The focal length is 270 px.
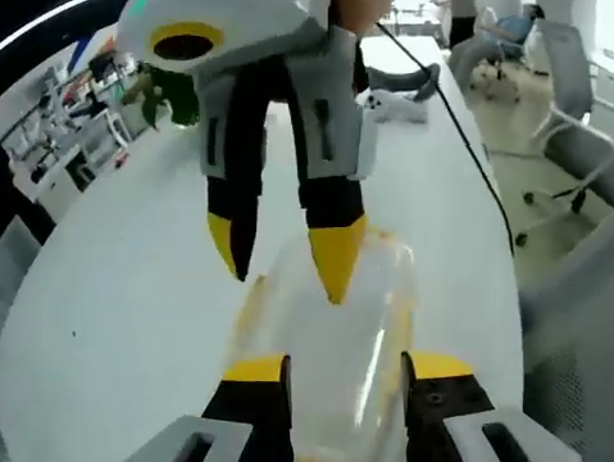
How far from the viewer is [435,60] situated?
2.516 feet

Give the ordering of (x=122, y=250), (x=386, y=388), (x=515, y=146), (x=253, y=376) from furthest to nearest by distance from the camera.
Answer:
(x=515, y=146), (x=122, y=250), (x=386, y=388), (x=253, y=376)

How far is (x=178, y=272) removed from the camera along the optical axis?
0.34 meters

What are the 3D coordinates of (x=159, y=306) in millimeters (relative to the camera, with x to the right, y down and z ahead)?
(-194, 96, 308)

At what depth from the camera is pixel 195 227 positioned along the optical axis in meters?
0.40

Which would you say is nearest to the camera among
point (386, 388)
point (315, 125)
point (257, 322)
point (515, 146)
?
point (315, 125)

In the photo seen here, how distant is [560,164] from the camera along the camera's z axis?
0.68m

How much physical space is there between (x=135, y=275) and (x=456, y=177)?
501 mm

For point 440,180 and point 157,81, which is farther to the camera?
point 157,81

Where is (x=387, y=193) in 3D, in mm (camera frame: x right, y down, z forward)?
(106, -50, 347)

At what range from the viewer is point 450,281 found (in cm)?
23.9

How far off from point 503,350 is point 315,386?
0.17m

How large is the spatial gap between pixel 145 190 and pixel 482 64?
4308 millimetres

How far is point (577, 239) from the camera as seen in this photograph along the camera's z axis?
863mm

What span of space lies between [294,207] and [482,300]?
260mm

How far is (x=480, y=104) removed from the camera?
6.570 ft

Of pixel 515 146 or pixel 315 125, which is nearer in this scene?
pixel 315 125

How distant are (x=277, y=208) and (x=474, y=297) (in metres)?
0.27

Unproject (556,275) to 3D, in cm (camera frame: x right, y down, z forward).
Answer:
(22.4, 4.2, 16.7)

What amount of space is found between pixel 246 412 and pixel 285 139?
1.685 ft

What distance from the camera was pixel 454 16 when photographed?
6.915 ft

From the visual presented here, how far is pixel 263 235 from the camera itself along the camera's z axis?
1.141ft

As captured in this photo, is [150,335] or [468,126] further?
[468,126]
